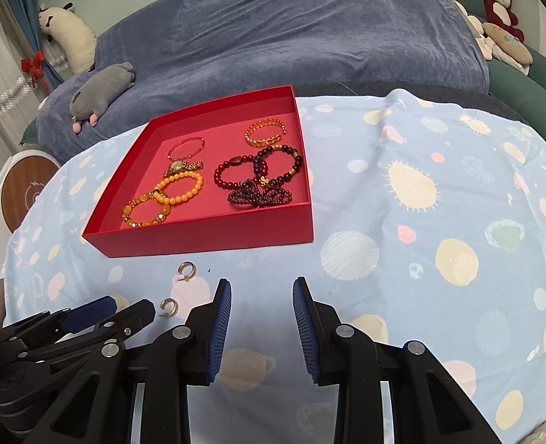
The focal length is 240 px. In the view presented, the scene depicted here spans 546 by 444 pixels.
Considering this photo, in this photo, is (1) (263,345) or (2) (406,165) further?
(2) (406,165)

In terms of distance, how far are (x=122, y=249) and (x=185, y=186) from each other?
112 millimetres

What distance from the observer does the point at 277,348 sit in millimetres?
156

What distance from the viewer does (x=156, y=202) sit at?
282 mm

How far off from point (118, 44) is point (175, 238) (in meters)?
1.66

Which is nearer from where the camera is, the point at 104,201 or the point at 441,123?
the point at 104,201

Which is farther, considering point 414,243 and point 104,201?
point 104,201

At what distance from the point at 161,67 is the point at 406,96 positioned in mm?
1279

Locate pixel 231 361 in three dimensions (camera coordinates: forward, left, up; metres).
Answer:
(0.154, 0.030, -0.102)

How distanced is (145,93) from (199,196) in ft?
2.98

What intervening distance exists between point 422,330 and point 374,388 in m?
0.12

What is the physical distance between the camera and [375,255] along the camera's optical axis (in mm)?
181

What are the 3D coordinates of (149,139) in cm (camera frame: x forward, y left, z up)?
(34.0, 20.1, 13.7)

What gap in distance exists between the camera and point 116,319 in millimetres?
118

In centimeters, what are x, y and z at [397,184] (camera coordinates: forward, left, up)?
(21.6, -12.4, 3.8)

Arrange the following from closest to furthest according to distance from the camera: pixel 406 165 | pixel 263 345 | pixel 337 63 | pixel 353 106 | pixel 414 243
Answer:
pixel 263 345 → pixel 414 243 → pixel 406 165 → pixel 353 106 → pixel 337 63

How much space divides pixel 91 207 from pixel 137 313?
0.961 ft

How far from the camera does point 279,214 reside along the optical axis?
175mm

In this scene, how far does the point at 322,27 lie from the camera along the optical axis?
834 mm

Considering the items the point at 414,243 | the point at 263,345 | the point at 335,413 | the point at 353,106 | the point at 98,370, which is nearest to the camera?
the point at 98,370

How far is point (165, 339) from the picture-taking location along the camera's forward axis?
7.0 centimetres

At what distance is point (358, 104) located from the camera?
343 millimetres

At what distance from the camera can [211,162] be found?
30.8 centimetres
